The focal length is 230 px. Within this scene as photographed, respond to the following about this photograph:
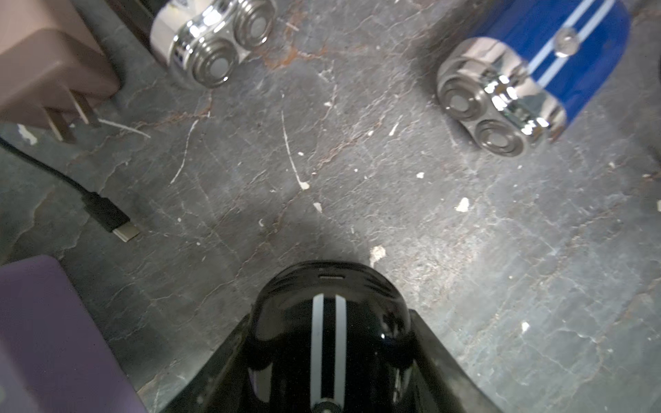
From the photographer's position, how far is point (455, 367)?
0.067 meters

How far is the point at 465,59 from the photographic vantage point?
0.091 m

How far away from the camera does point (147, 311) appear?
116mm

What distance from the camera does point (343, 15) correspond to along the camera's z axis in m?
0.114

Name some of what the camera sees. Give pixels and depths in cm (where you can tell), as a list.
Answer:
- black electric shaver (329, 322)
- pinkish plug adapter (46, 72)
- black USB-C plug (118, 223): 10.4 cm

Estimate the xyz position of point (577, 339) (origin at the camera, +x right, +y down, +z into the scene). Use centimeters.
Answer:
(13.5, 7.2, 12.5)

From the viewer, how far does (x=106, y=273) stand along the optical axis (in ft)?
0.376

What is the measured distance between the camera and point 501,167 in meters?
0.120

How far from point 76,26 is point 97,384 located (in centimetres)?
15.0

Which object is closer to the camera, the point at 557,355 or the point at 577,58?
the point at 577,58

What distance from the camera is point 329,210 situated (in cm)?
11.8

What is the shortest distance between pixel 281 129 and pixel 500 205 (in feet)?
0.391

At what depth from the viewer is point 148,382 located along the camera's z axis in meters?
0.117

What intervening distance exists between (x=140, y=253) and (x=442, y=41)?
18.1 cm

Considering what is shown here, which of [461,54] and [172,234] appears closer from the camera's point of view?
[461,54]

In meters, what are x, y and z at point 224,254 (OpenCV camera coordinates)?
(-0.053, 0.027, 0.117)

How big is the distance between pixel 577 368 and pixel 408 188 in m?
0.132
